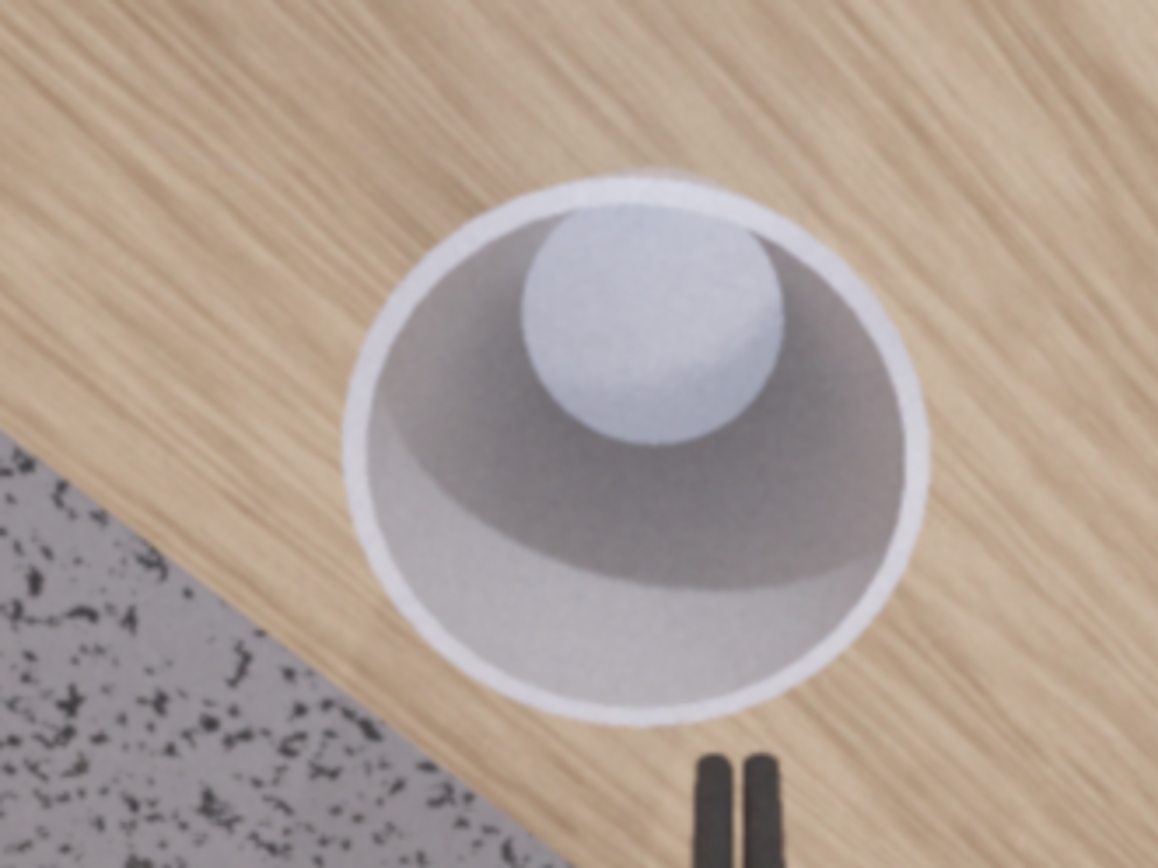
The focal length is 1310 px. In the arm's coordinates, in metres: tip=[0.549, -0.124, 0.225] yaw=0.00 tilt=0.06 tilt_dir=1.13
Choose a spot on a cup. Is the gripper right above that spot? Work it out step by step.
Cup: pixel (634, 449)
Where the gripper would land: (715, 397)
Gap right in the picture: about -0.016 m
Gap up in the picture: about -0.010 m
Picture right, in the arm's axes = (cos(yaw), sin(yaw)) = (cos(0.00), sin(0.00)) = (1.000, 0.000)
Picture up, in the arm's axes = (-sin(yaw), cos(yaw)) = (0.000, 1.000)
Move = gap right * picture right + gap up * picture up = -0.016 * (1.000, 0.000) + (-0.010) * (0.000, 1.000) = (-0.016, -0.010) m
New position = tip + move = (0.549, -0.124) + (-0.016, -0.010) = (0.533, -0.134) m
Length of the move = sqrt((-0.016)^2 + (-0.010)^2) = 0.019 m
Lined up (within 0.02 m)? 0.019 < 0.02, so yes
